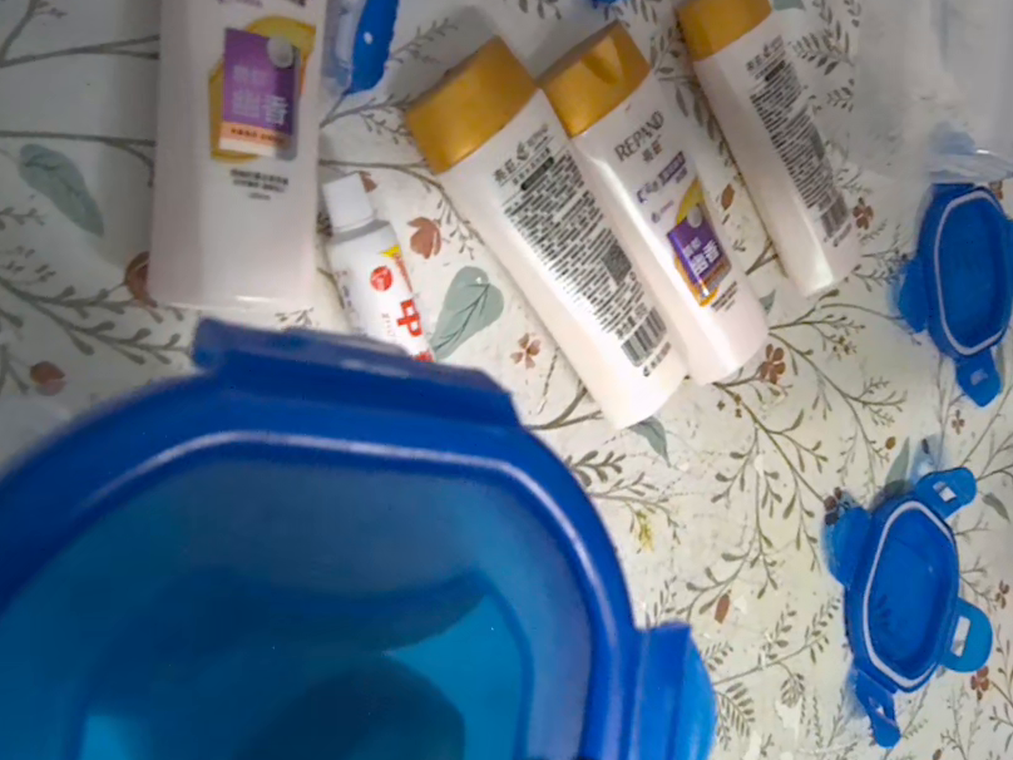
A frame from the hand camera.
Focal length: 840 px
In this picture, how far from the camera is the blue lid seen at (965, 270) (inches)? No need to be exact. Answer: Roughly 17 in.
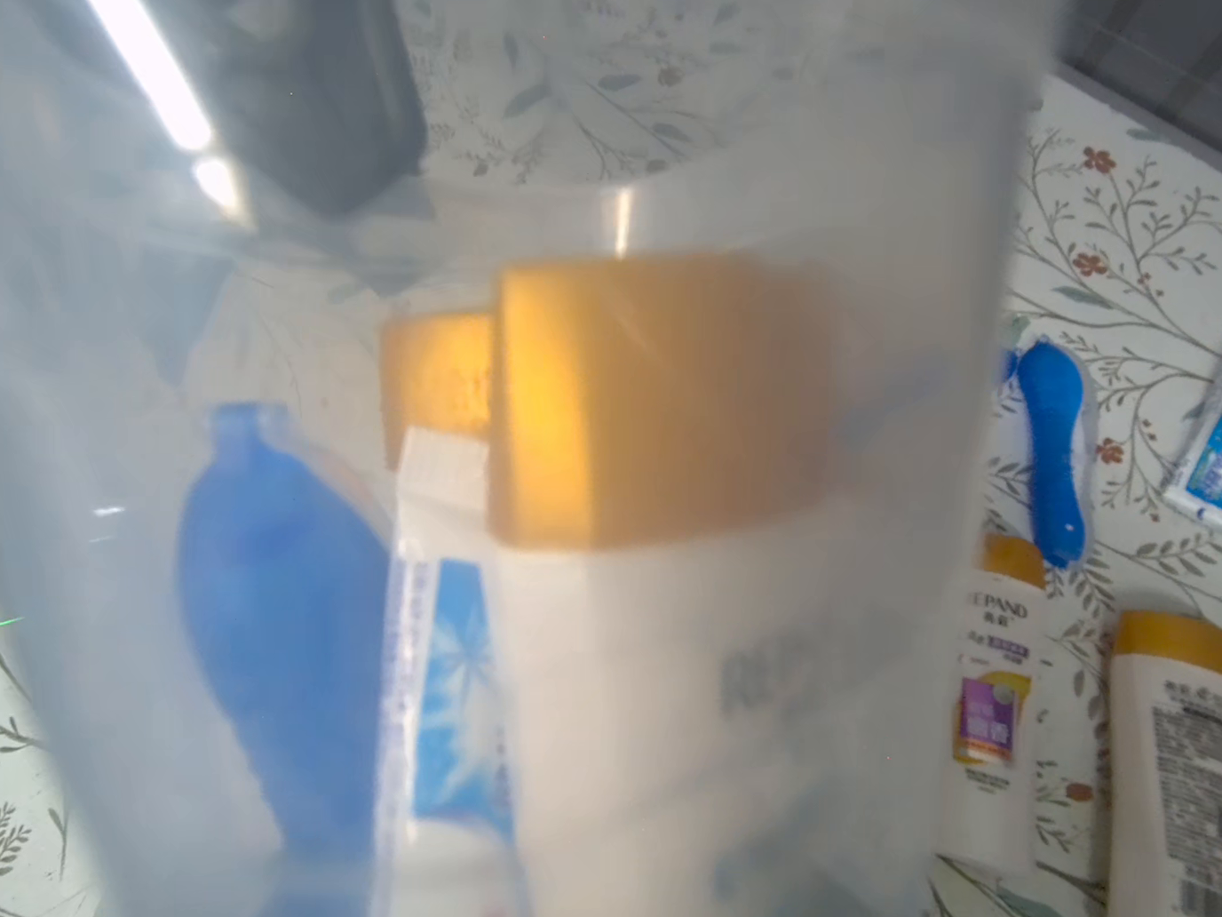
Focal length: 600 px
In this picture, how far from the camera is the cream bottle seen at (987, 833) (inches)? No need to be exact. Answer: Roughly 8 in.
